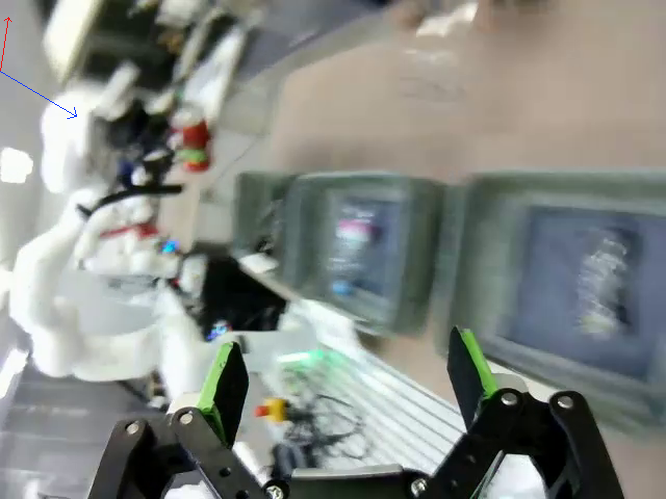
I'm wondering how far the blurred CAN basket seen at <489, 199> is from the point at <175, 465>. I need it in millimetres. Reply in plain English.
Close to 409 mm.

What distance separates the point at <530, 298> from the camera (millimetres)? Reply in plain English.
399 mm from the camera.

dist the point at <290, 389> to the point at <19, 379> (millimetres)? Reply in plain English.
It's about 4017 mm.

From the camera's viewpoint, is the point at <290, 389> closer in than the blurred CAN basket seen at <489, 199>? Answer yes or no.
No

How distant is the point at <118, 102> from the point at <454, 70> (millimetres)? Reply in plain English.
Close to 522 mm.

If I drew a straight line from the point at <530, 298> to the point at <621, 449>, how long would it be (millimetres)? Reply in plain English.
Around 212 mm.

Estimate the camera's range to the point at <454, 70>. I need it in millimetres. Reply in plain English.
It's about 529 mm away.

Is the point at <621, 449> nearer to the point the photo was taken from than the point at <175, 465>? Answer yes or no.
No

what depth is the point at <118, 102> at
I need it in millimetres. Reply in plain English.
Maybe 468 mm.

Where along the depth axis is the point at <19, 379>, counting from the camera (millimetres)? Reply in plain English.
About 2964 mm.

